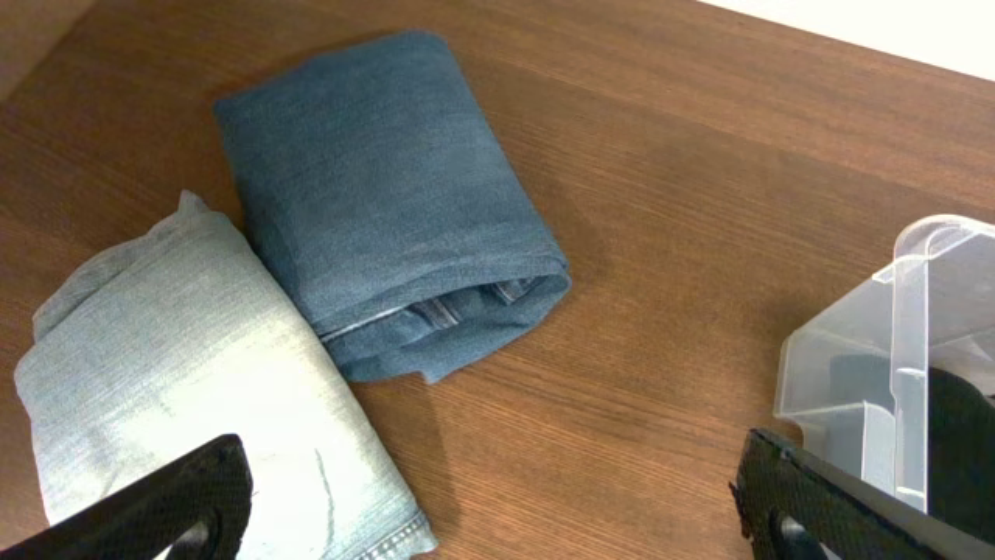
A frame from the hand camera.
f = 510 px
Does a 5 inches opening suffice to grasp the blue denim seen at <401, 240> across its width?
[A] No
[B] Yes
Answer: A
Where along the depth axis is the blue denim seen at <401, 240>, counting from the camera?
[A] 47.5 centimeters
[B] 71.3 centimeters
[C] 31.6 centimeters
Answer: C
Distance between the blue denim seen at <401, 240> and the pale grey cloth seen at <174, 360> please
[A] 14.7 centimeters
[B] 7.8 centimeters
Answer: A
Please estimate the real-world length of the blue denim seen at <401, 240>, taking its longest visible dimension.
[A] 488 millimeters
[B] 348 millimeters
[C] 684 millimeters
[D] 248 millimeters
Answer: D
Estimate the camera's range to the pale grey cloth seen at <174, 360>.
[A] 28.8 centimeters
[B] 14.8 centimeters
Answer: A
